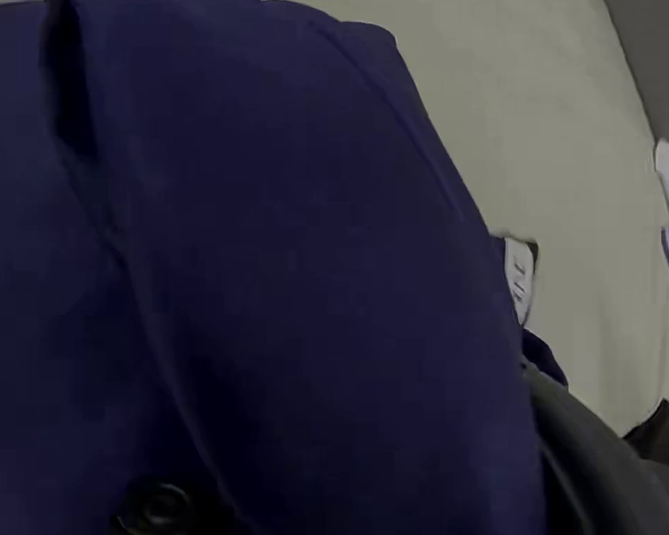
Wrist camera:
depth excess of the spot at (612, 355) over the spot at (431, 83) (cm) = 5.6
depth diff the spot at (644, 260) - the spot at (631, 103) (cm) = -10.4
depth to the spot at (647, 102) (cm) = 53.6
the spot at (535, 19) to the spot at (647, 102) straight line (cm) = 38.0
